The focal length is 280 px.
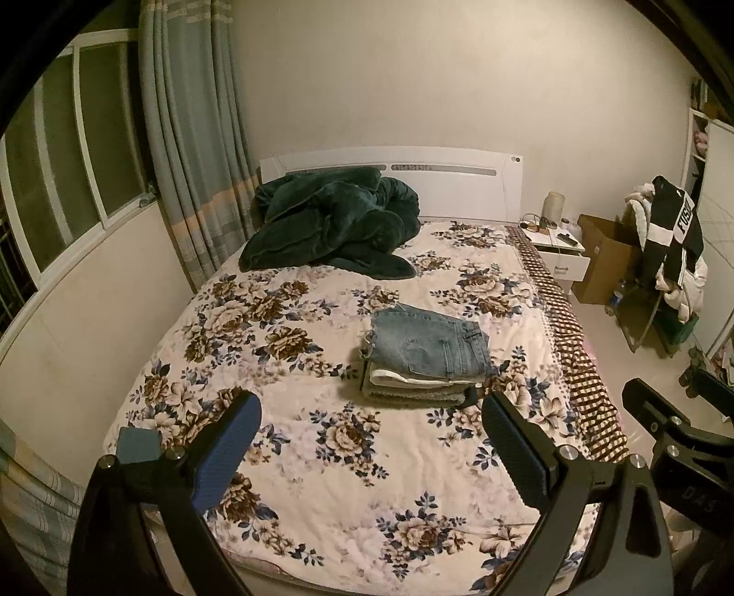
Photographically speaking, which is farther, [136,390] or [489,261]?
[489,261]

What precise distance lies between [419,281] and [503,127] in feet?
4.37

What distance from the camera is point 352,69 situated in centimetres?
135.8

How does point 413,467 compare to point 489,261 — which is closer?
point 413,467

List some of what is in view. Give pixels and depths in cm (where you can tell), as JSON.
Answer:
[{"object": "cardboard box", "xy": [606, 256], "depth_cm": 151.7}, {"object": "bedspread", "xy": [293, 394], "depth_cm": 84.4}, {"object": "window", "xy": [69, 160]}, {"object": "white headboard", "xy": [459, 179], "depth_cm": 171.7}, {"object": "folded jeans", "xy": [429, 345], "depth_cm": 75.0}, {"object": "white nightstand", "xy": [561, 251], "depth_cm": 159.4}]

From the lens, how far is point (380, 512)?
57.2 centimetres

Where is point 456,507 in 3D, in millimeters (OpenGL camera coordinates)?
(217, -494, -557)

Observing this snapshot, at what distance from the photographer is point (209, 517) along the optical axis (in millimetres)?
536

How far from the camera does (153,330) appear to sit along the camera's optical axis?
1.20 meters

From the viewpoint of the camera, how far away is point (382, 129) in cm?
163.5

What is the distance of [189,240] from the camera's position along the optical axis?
4.470 feet

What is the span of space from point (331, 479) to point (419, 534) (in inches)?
10.80

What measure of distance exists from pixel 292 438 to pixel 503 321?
2.884 feet

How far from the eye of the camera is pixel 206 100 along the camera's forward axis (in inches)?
46.11

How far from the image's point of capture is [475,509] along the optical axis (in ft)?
1.79

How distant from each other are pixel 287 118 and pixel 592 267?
253.7cm

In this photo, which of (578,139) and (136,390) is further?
(578,139)

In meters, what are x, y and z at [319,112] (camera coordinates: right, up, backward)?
(-0.359, 1.390, -1.584)
